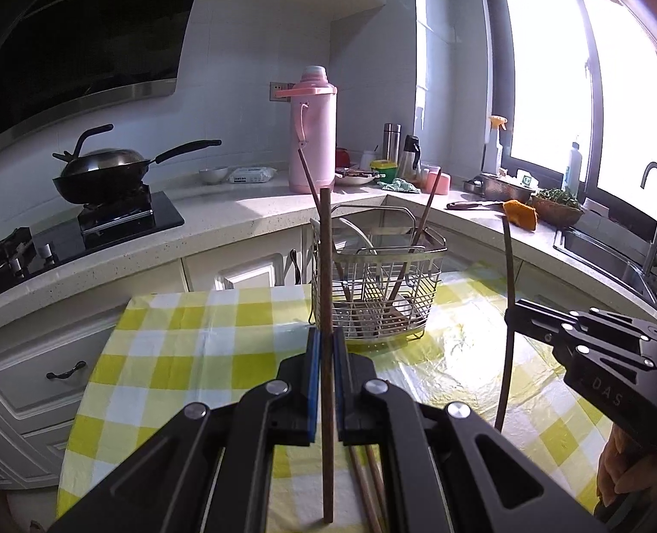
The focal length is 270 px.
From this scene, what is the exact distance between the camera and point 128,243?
0.403 m

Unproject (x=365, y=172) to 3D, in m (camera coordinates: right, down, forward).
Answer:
(0.115, -0.291, 0.778)

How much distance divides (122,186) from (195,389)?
1.760 feet

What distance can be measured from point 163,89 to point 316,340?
99.2cm

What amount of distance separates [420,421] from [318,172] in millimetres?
695

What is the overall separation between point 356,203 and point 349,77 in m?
0.757

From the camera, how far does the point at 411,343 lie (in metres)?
0.355

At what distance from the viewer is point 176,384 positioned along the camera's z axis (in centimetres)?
26.5

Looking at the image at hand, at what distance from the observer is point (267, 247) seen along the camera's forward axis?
0.591m

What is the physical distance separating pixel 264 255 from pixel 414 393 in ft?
1.451

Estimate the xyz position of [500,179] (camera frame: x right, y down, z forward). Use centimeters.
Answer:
(60.1, -30.7, 75.1)

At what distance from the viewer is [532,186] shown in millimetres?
799

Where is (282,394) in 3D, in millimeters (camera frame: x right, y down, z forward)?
(-14, 39, 73)

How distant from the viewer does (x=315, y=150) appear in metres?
0.654

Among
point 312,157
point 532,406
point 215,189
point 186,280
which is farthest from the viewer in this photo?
point 215,189

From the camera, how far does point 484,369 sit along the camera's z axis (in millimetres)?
303

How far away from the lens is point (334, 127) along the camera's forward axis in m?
0.665

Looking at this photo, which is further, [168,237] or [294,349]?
[168,237]

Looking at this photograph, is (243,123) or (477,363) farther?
(243,123)

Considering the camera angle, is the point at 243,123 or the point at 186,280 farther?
the point at 243,123

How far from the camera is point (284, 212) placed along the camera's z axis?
1.823ft

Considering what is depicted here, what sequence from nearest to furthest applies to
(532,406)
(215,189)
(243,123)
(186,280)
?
1. (532,406)
2. (186,280)
3. (215,189)
4. (243,123)

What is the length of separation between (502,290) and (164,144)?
115.2 cm
